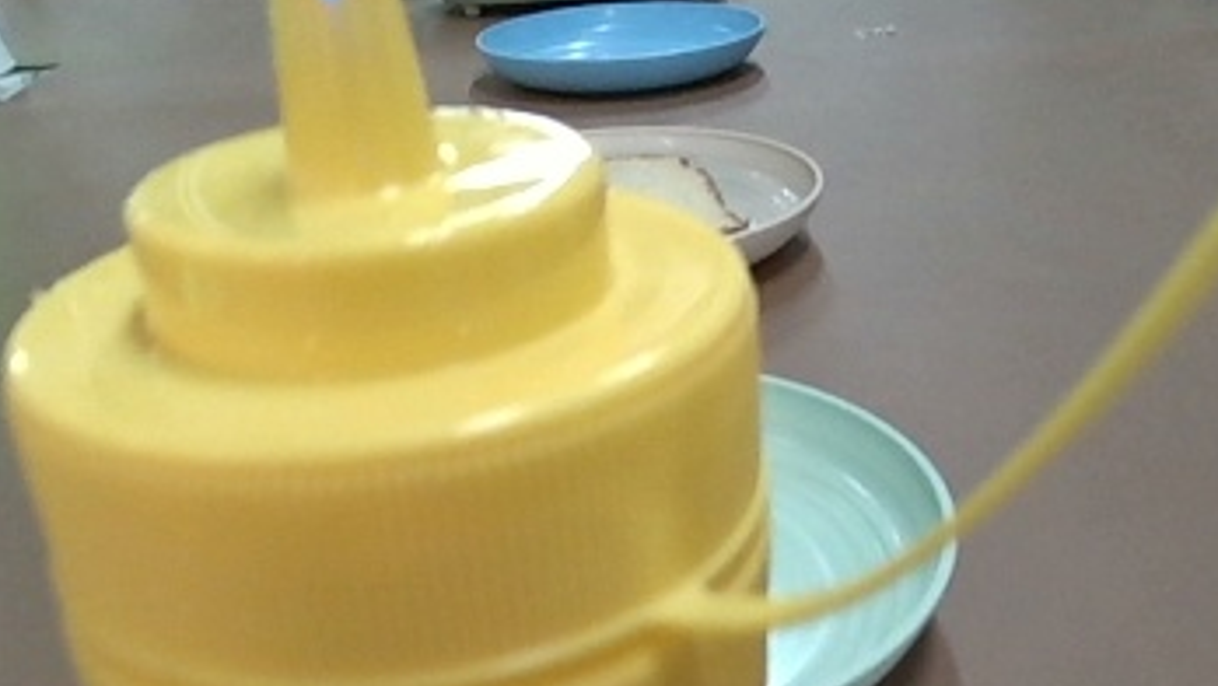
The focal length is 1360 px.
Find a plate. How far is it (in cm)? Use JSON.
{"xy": [642, 43], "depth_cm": 93.6}
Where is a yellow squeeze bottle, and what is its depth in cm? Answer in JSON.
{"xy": [393, 432], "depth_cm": 8.7}
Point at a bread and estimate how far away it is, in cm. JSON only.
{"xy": [673, 169], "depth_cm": 65.4}
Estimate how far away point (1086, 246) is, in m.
0.579
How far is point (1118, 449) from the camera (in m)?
0.423
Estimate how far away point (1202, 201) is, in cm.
62.4
